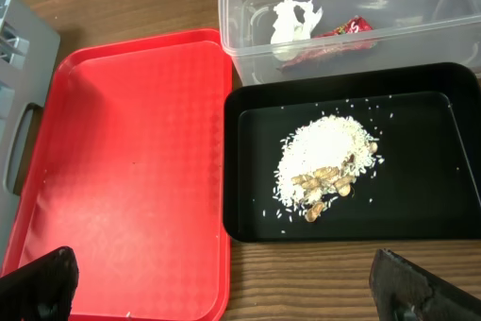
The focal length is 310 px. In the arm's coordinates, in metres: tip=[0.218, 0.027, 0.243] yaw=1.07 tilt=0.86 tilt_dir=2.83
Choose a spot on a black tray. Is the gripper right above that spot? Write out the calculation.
Black tray: at (440, 193)
Going straight down, the gripper lands at: (274, 277)
Error right in the image ≈ 0.176 m
Error up in the image ≈ 0.080 m
Image right, in the arm's axes = (cos(yaw), sin(yaw)) = (cos(1.07), sin(1.07)) = (0.480, 0.877)
Image up, in the arm's axes = (-sin(yaw), cos(yaw)) = (-0.877, 0.480)
Move = error right × image right + error up × image up = 0.176 × (0.480, 0.877) + 0.080 × (-0.877, 0.480) = (0.014, 0.193) m
Goal = tip + move = (0.218, 0.027) + (0.014, 0.193) = (0.232, 0.220) m
Length of the move = √(0.014² + 0.193²) = 0.194 m
Lined up (within 0.02 m)? 0.194 ≥ 0.02, so no
